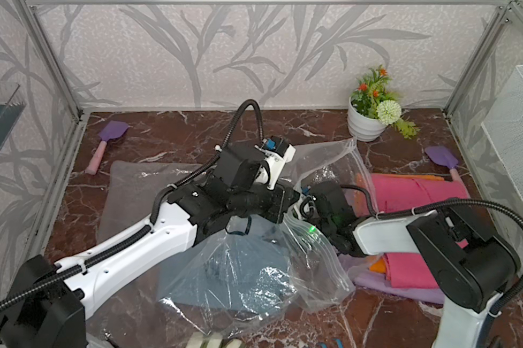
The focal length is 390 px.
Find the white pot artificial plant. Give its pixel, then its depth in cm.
(373, 105), 103.0 cm
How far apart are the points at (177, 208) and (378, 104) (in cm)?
68.4
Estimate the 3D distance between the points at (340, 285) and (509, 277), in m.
0.259
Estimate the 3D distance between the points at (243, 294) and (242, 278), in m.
0.031
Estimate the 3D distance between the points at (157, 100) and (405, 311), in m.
0.895
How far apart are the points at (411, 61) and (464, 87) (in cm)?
18.5
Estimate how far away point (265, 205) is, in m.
0.683
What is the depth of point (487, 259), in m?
0.519
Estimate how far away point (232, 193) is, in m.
0.604
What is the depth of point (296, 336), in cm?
81.9
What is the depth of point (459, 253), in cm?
52.3
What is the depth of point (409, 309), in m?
0.852
